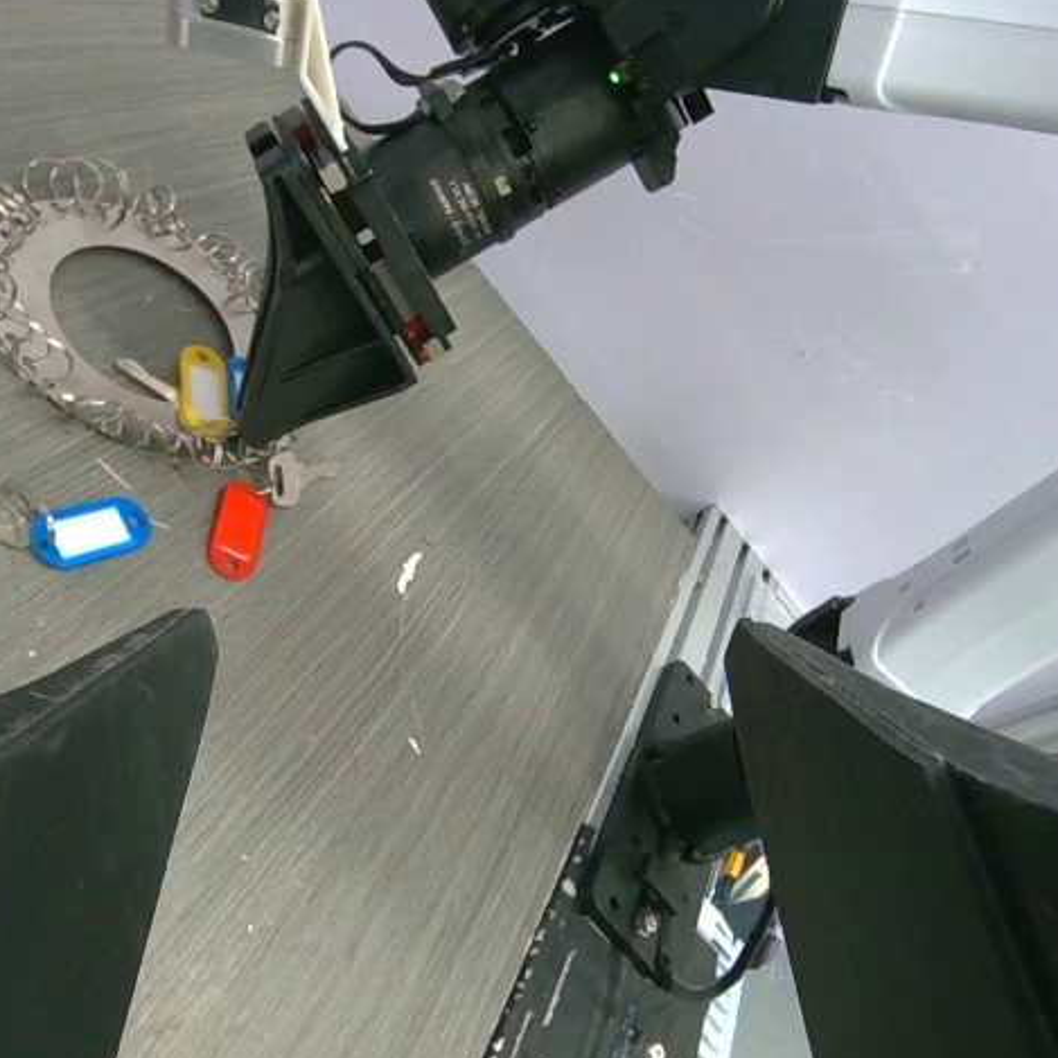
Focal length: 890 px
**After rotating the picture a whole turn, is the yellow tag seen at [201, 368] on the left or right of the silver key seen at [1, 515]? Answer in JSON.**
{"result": "right"}

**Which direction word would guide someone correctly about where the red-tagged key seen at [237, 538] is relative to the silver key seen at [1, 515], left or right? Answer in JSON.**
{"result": "right"}

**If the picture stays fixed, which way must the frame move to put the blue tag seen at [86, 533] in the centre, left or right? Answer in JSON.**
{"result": "left"}

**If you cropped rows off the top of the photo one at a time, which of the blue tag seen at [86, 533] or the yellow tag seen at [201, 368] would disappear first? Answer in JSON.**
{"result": "the yellow tag"}

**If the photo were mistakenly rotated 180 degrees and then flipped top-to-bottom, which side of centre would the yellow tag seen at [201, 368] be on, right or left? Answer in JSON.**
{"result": "right"}

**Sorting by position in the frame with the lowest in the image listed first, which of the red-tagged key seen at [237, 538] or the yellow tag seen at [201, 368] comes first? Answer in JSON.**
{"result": "the red-tagged key"}

